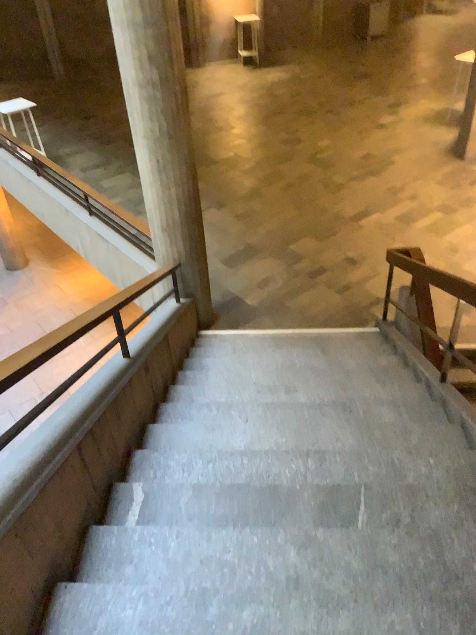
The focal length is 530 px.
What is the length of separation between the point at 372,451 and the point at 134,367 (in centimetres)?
144

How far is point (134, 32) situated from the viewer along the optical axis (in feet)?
13.1

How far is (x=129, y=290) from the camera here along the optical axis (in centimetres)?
332

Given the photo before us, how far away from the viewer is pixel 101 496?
2490 millimetres

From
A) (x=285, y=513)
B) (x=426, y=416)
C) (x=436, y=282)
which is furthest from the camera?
(x=436, y=282)

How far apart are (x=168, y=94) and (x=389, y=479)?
135 inches

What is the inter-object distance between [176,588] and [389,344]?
11.3 ft

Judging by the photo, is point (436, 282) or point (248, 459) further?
point (436, 282)

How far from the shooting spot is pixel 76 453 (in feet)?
7.27

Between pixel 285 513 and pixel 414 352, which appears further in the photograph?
pixel 414 352

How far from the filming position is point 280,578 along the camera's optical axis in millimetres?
1945

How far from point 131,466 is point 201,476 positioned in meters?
0.40

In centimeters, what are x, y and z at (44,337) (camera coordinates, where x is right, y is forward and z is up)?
(-81, 220, -11)

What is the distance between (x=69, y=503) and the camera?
2096 mm

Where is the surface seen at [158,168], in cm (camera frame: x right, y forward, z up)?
(-71, 475, 128)

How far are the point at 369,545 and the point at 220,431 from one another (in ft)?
4.15

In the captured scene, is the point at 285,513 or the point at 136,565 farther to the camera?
the point at 285,513

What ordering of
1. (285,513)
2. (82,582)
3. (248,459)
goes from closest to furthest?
(82,582) < (285,513) < (248,459)

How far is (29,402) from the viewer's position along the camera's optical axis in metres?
2.12

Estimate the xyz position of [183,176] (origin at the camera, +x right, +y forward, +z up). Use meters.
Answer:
(-0.48, 4.77, 1.22)

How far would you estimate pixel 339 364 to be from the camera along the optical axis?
14.4 feet

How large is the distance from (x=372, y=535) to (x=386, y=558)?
5.3 inches

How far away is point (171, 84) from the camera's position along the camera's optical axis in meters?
4.33
